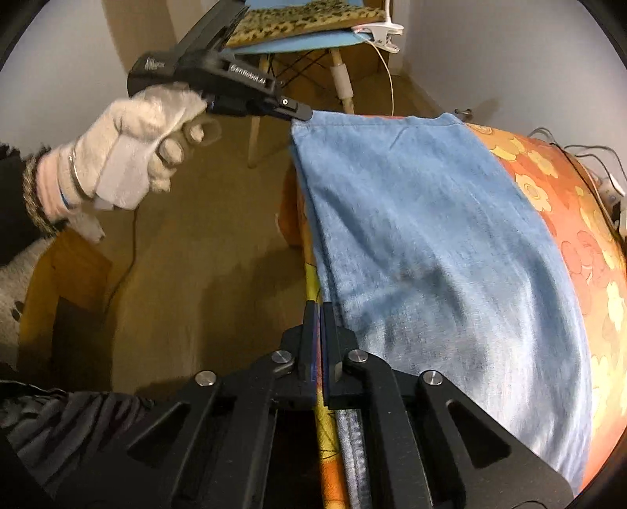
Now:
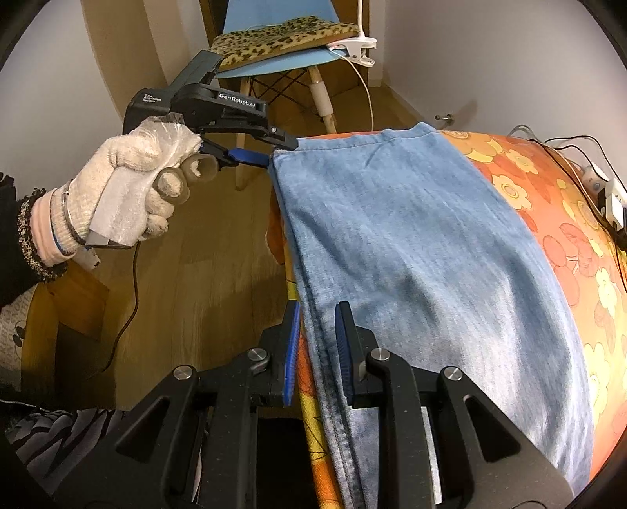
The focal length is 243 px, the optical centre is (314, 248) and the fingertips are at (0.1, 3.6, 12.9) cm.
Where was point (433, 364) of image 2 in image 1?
[457, 363]
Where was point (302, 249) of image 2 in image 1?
[325, 230]
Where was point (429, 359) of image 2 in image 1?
[453, 358]
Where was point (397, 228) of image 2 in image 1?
[424, 215]
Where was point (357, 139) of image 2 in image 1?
[381, 120]
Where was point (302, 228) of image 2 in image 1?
[325, 208]
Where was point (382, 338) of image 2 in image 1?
[408, 332]
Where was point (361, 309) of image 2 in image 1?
[386, 299]
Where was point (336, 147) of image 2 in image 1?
[359, 124]
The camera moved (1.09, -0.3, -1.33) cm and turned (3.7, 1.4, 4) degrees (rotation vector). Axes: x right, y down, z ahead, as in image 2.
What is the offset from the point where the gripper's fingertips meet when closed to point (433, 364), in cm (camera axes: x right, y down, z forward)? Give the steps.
In image 1: (457, 363)
Lens distortion: too large to triangulate
Depth ≈ 11.3 cm
Right of the camera ≈ 6.7 cm
Down from the camera ≈ 6.6 cm
From the fingertips = (right, down, depth) − fingertips = (6.7, 6.6, 11.3) − (0.1, 3.6, 12.9) = (6.6, 3.0, -1.6) cm
If I closed now, would that point be between the fingertips? no
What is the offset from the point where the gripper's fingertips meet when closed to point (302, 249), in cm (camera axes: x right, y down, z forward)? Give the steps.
In image 1: (325, 230)
Lens distortion: small
Corrected for the turn = (325, 230) rotated by (-3.7, -1.4, -4) degrees = (318, 245)
Parallax in x = 318 − 302 = 16 px
Pixels from centre = 318 − 314 = 4 px
Depth = (focal length × move right − pixels from centre × move ahead) ÷ parallax = (243 × 1.09 − 4 × (-1.33)) ÷ 16 = (264.87 − (-5.32)) ÷ 16 = 270.19 ÷ 16 = 16.9 cm
Right of the camera = (x − centre x) × depth ÷ focal length = (302 − 314) × 16.9 ÷ 243 = -0.8 cm
Down from the camera = (y − centre y) × depth ÷ focal length = (249 − 248) × 16.9 ÷ 243 = 0.1 cm
From the fingertips = (right, down, depth) − fingertips = (-0.8, 0.1, 16.9) − (0.1, 3.6, 12.9) = (-0.9, -3.5, 4.0) cm
If I closed now, would that point be between the fingertips? no
